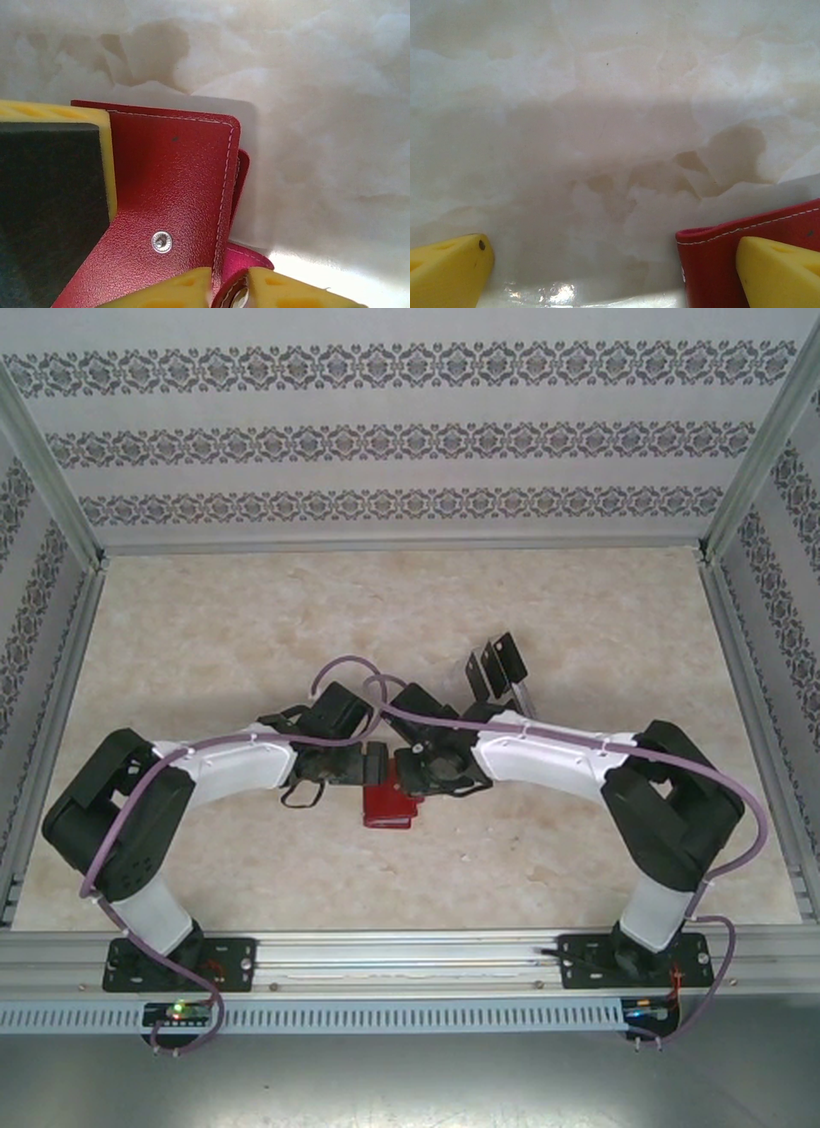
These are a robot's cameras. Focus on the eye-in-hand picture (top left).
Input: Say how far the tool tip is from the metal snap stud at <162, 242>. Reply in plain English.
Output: roughly 3.7 cm
